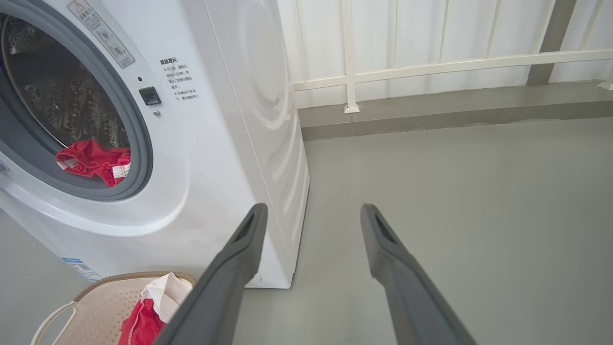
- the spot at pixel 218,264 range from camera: 76 millimetres
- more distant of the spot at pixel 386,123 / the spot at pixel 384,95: The spot at pixel 384,95
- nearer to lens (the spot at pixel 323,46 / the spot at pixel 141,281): The spot at pixel 141,281
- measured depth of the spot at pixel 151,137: 340 millimetres
